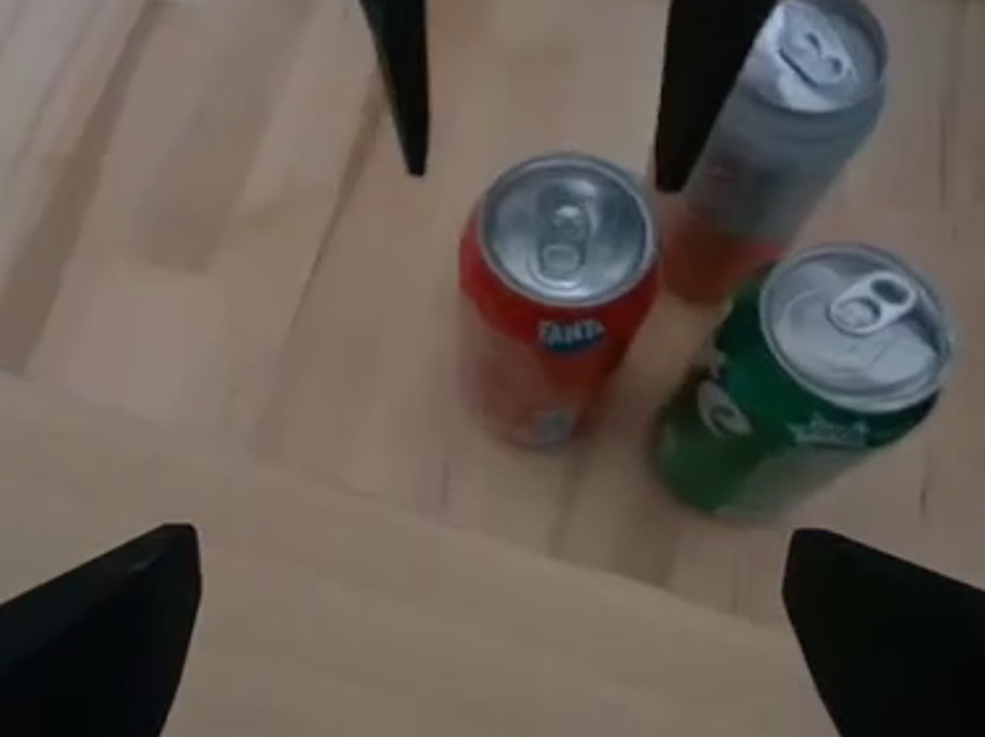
Does the left half of the photo contain less or more of the green can seen at column 811, row 388 than the right half?
1: less 2: more
-> 1
When the green can seen at column 811, row 388 is dragged toward the photo's centre, which side of it trails, left or right?
1: left 2: right
-> 2
